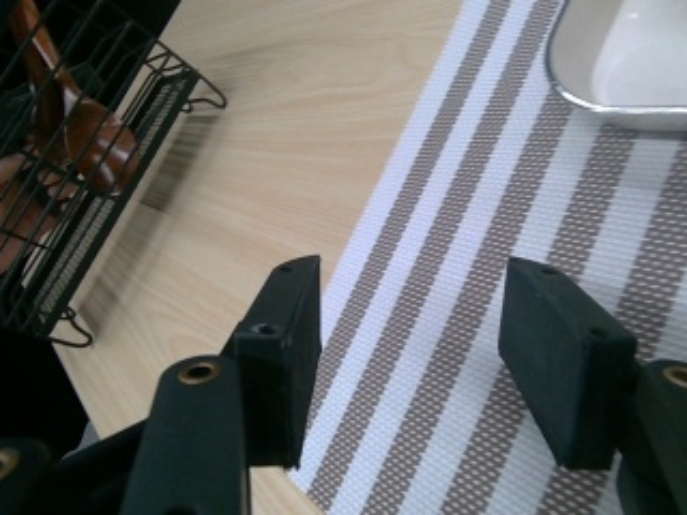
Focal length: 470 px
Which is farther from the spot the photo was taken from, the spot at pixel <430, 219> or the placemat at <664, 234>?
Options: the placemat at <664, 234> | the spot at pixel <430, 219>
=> the spot at pixel <430, 219>
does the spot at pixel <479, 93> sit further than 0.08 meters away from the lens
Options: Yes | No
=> Yes
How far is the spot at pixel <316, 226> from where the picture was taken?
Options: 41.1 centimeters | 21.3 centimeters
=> 21.3 centimeters
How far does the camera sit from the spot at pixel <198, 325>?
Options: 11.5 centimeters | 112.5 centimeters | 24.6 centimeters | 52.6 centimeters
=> 24.6 centimeters
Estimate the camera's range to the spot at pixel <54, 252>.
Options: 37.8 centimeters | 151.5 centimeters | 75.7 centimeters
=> 37.8 centimeters
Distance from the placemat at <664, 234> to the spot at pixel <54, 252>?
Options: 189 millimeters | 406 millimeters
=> 406 millimeters
